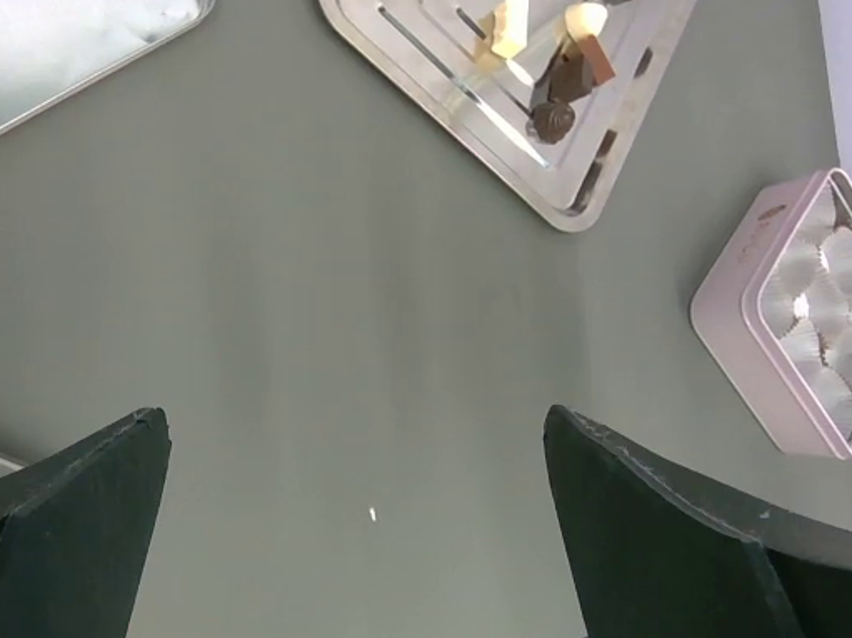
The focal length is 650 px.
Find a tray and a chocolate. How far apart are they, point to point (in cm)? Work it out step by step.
Tray: pixel (410, 0), depth ≈ 42.8 cm
Chocolate: pixel (554, 117), depth ≈ 45.8 cm
Difference across the image ≈ 12.4 cm
Depth difference = 45.8 − 42.8 = 3.0 cm
Distance = √(difference across the image² + depth difference²) = √(12.4² + 3.0²) = 12.8 cm
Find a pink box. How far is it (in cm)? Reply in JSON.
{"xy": [732, 328], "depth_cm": 49.6}
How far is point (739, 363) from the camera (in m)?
0.518
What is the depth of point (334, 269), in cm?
38.9
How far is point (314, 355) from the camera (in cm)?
38.0
